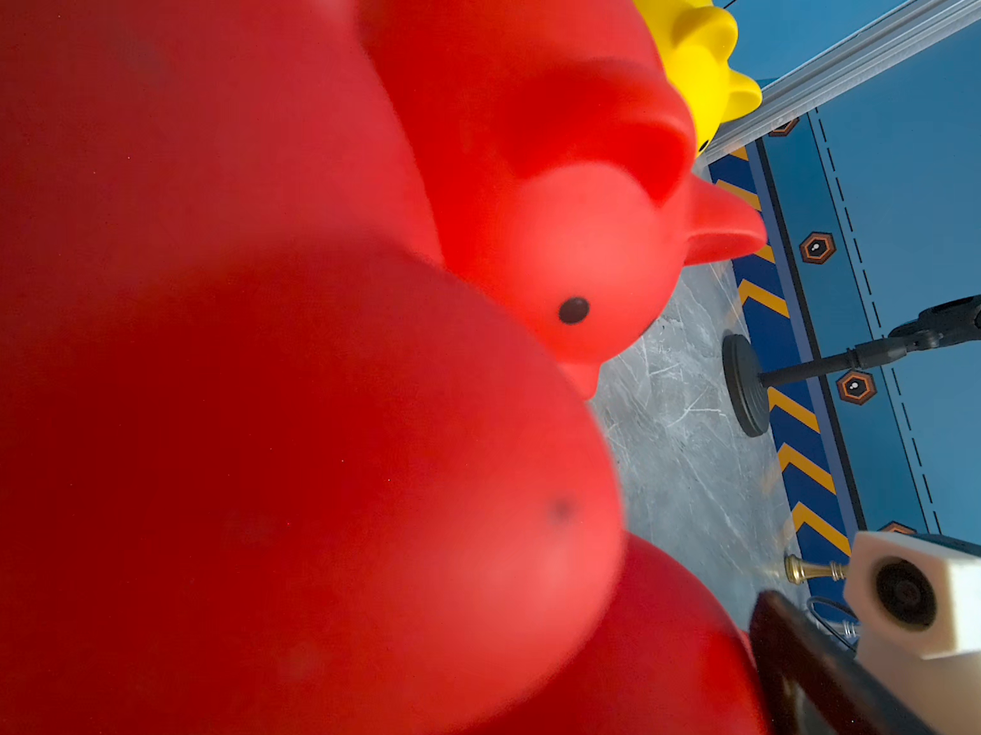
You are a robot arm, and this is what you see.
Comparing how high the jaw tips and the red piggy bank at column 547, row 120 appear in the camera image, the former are lower.
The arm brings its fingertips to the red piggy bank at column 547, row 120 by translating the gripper 1 mm to the left, 92 mm up and 26 mm forward.
